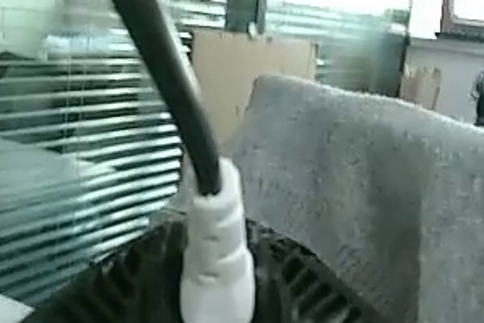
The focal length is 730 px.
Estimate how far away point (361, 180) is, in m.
0.476
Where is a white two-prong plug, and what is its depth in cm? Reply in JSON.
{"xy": [210, 302], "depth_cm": 11.6}
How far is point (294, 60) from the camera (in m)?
1.370
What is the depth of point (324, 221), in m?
0.498
